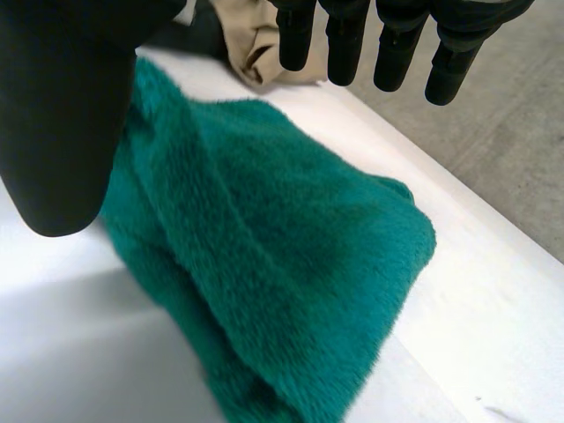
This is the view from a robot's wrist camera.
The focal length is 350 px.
1. What is the depth value of the point at (x=204, y=346) in cm? Roughly is fine.
15 cm
2. I'm checking: the point at (x=171, y=315) further than 23 cm from the camera?
No
3. i need the depth for the point at (x=178, y=320)
Report lengths in cm. Roughly is fine.
16 cm
4. What distance separates the point at (x=122, y=243) from the camera in cm? Roughly is fine.
17 cm
